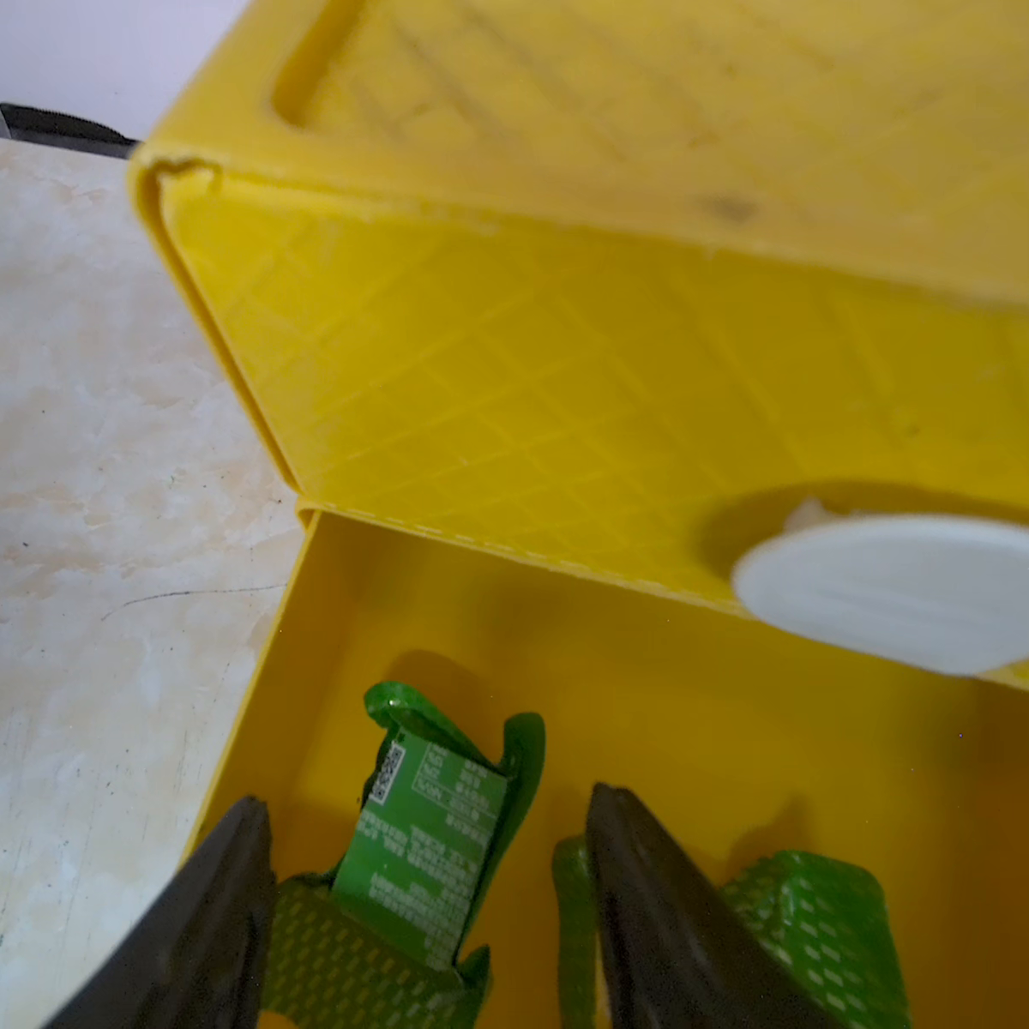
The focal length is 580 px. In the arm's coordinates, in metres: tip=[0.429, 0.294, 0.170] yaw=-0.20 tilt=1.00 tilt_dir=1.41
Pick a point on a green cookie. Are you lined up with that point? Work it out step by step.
Green cookie: at (430, 855)
Spot straight below the gripper: (445, 836)
Error right in the image: about -0.003 m
Error up in the image: about -0.004 m
Image right, in the arm's axes = (cos(yaw), sin(yaw)) = (cos(-0.20), sin(-0.20)) = (0.980, -0.199)
Image up, in the arm's axes = (-sin(yaw), cos(yaw)) = (0.199, 0.980)
Move = error right * image right + error up * image up = -0.003 * (0.980, -0.199) + (-0.004) * (0.199, 0.980) = (-0.004, -0.003) m
Target = tip + move = (0.429, 0.294) + (-0.004, -0.003) = (0.425, 0.291) m
Length of the move = sqrt((-0.004)^2 + (-0.003)^2) = 0.005 m
Lined up (within 0.02 m)? 0.005 < 0.02, so yes
